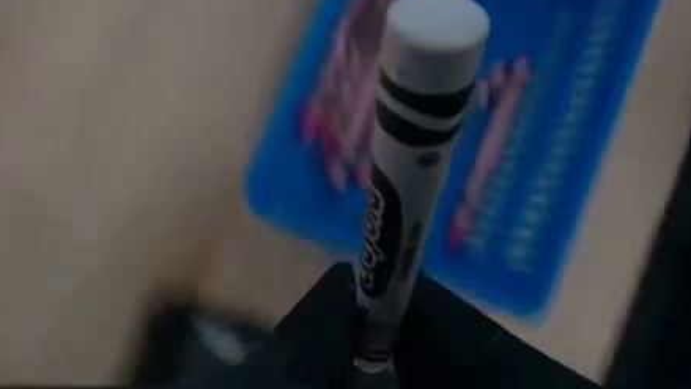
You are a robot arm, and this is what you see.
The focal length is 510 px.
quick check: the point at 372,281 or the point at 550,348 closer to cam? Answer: the point at 372,281
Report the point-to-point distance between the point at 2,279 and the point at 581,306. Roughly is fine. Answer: 10 in
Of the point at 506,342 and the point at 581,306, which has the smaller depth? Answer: the point at 506,342
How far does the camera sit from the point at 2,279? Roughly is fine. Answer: 7 in
